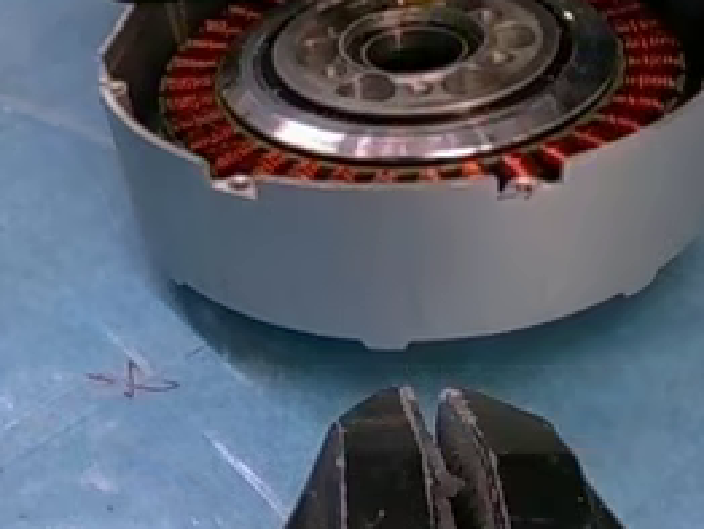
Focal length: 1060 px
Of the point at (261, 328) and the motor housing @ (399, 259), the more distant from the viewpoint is the point at (261, 328).
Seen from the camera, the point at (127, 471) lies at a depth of 135 mm.
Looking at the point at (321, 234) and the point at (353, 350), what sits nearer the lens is the point at (321, 234).
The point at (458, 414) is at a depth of 90 mm.
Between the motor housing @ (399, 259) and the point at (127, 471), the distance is 44 mm.
